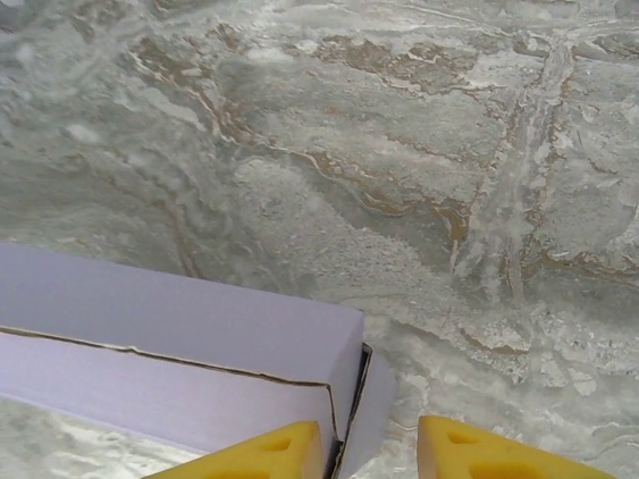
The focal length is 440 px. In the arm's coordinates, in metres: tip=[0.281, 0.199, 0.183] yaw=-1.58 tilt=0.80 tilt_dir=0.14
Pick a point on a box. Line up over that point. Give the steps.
Box: pixel (171, 358)
Going straight down, the gripper lands at: (413, 434)
Offset right in the image ≈ -0.054 m
Offset up in the image ≈ 0.021 m
Image right, in the arm's axes = (cos(yaw), sin(yaw)) = (cos(-1.58), sin(-1.58)) = (-0.009, -1.000)
Image up, in the arm's axes = (-sin(yaw), cos(yaw)) = (1.000, -0.009)
Move = offset right · image right + offset up · image up = -0.054 · (-0.009, -1.000) + 0.021 · (1.000, -0.009) = (0.021, 0.054) m
New position = tip + move = (0.281, 0.199) + (0.021, 0.054) = (0.302, 0.253) m
Distance to move = √(0.021² + 0.054²) = 0.058 m
Lined up to begin with (within 0.02 m)? 0.058 ≥ 0.02, so no
